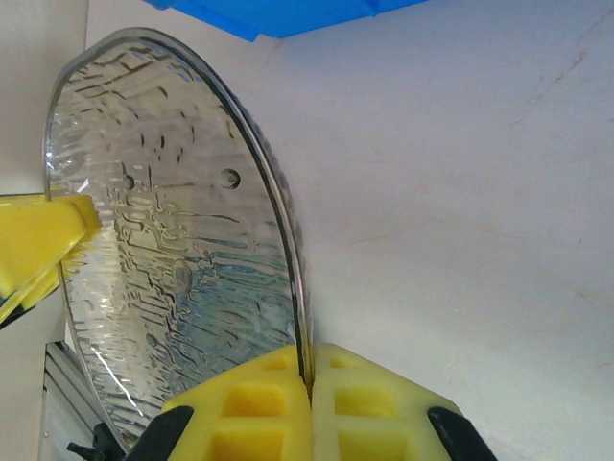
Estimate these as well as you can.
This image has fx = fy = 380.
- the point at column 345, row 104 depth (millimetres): 230
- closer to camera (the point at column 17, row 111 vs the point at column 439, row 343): point at column 439, row 343
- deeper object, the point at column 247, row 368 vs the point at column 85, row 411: point at column 85, row 411
